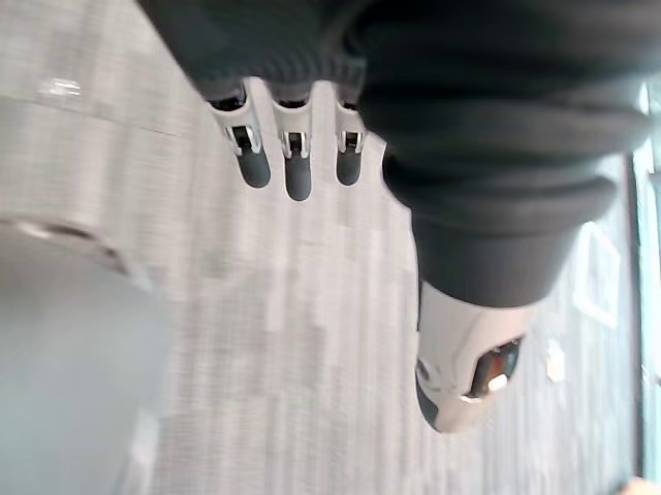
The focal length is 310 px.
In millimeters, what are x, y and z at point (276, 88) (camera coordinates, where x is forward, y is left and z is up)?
(110, 21, 59)

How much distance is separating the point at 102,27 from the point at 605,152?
0.682 meters

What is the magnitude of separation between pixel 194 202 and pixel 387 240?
18.89 inches

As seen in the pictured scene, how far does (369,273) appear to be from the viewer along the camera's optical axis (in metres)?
0.797

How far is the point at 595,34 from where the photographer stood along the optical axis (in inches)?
1.86

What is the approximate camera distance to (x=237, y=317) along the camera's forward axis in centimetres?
58.8

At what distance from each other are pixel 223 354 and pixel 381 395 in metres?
0.441

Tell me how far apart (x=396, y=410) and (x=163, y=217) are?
72.3 cm

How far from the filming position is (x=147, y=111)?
1.685ft

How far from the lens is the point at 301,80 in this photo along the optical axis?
0.308ft

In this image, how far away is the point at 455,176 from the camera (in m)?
0.064

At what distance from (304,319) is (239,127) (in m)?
0.575

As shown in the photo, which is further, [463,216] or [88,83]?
[88,83]

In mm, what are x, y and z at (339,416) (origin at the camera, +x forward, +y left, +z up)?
(733, -6, -375)

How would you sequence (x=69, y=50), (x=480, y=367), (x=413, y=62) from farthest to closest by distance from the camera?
(x=69, y=50), (x=480, y=367), (x=413, y=62)

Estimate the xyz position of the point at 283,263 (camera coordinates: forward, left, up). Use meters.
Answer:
(0.660, 0.113, -0.015)

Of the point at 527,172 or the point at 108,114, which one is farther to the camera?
the point at 108,114

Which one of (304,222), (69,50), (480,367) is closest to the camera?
(480,367)

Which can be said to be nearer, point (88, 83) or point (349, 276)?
point (88, 83)

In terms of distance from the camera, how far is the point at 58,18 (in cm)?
45.0

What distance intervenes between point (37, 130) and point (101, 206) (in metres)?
0.125

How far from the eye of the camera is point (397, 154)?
69mm

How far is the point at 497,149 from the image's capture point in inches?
2.29
